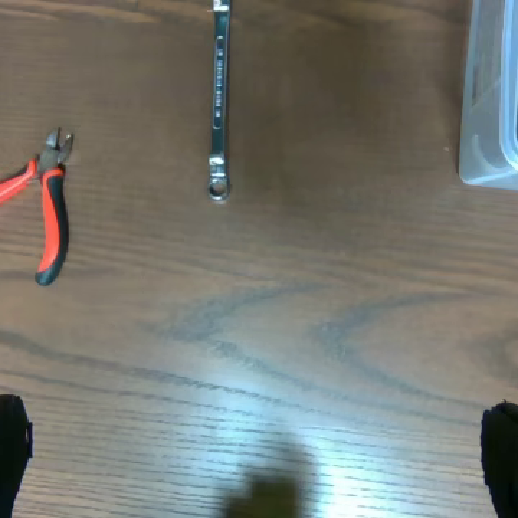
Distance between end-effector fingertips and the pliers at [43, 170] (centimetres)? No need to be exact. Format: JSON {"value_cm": 30}
